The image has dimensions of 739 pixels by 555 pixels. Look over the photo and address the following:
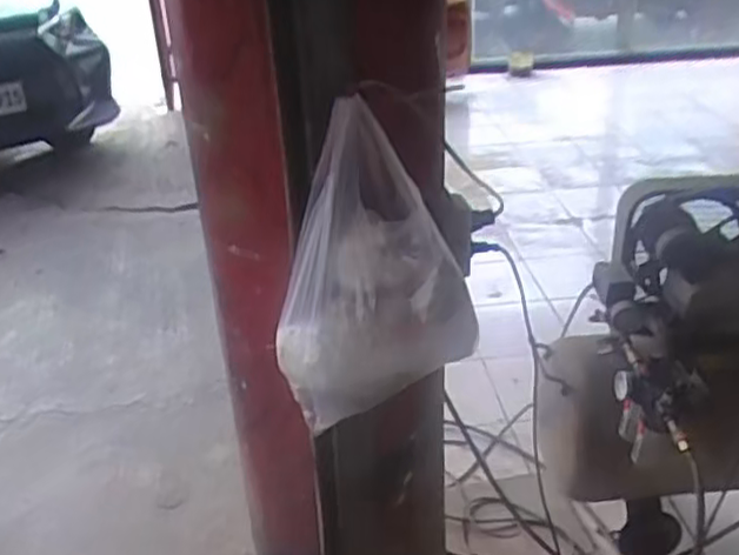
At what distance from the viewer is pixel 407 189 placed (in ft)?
3.350

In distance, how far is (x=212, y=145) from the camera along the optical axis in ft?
3.502

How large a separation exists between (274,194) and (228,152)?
82mm

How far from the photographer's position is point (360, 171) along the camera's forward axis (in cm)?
97.3

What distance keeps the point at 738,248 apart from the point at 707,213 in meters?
0.157

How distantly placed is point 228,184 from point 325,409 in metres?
0.336

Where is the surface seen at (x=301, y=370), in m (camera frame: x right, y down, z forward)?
(-0.083, 0.115, 0.973)

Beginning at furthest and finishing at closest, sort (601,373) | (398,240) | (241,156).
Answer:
(601,373), (241,156), (398,240)

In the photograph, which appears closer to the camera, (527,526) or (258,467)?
(258,467)

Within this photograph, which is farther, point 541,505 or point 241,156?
point 541,505

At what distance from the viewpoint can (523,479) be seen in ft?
6.945

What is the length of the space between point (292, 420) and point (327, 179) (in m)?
0.479

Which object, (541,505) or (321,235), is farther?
(541,505)

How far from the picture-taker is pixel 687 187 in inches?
70.29

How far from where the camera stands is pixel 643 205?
5.739 feet

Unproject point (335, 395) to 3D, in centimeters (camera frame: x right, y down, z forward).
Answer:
(-4.2, 15.0, 99.8)

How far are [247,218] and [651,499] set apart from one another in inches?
49.24

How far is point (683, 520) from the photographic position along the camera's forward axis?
71.89 inches

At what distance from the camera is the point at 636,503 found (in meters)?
1.825

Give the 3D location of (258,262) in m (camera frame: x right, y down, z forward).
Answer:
(-0.160, -0.021, 1.133)

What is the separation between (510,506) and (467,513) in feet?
0.390

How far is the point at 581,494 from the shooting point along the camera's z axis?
1827 millimetres

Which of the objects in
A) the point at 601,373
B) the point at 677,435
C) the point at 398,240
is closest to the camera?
the point at 398,240
